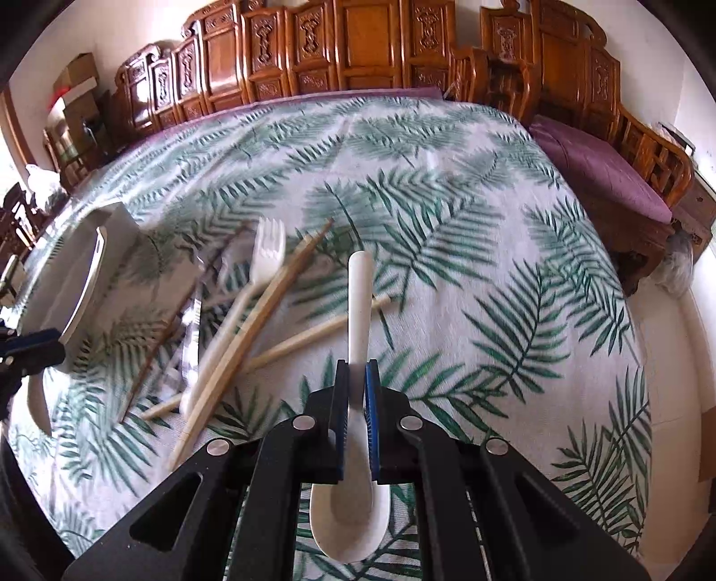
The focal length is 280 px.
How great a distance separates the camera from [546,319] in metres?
0.16

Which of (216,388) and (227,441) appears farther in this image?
(216,388)

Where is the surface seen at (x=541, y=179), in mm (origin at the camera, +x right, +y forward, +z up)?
(225, 257, 149)

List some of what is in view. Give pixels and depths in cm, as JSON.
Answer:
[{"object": "white soup spoon", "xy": [360, 304], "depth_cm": 13.7}, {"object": "leaf-patterned tablecloth", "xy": [469, 233], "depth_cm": 20.7}]

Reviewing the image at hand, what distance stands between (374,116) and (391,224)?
0.28 metres

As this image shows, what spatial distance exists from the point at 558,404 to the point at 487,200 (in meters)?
0.19

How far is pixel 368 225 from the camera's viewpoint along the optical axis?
21.9cm

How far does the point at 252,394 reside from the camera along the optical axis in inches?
5.84

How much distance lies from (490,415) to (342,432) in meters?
0.10

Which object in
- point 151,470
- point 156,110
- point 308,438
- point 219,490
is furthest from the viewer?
point 156,110

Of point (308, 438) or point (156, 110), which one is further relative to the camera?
point (156, 110)

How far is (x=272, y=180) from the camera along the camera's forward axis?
278 millimetres

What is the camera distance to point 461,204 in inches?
8.98

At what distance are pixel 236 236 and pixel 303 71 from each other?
1118 millimetres

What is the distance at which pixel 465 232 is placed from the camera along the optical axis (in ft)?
0.68

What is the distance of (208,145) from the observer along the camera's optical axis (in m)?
0.39

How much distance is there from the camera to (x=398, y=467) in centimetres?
6.7

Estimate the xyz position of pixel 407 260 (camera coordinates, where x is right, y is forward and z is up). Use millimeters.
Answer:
(36, 195, 30)
